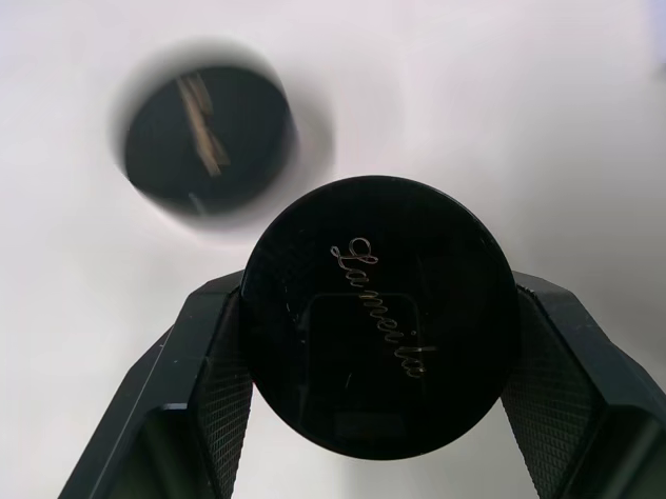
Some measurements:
camera depth of the round black compact located at x=378, y=317 (mm) ... 76
camera depth of the spot at x=368, y=296 (mm) ... 76
camera depth of the spot at x=475, y=348 (mm) ... 74
camera depth of the spot at x=270, y=373 (mm) ... 77
